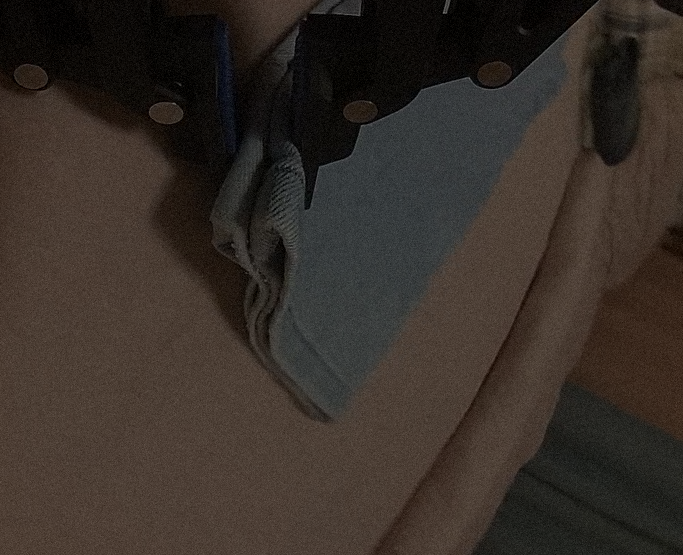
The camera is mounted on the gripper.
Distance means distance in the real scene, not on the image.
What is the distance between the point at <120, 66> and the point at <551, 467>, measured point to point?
approx 148.3 cm
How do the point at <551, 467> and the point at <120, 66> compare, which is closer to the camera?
The point at <120, 66> is closer.
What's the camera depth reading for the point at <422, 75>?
Depth: 7.2 cm.
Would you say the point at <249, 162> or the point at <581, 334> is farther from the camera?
The point at <581, 334> lies farther out.
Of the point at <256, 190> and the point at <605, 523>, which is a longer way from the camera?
Farther: the point at <605, 523>
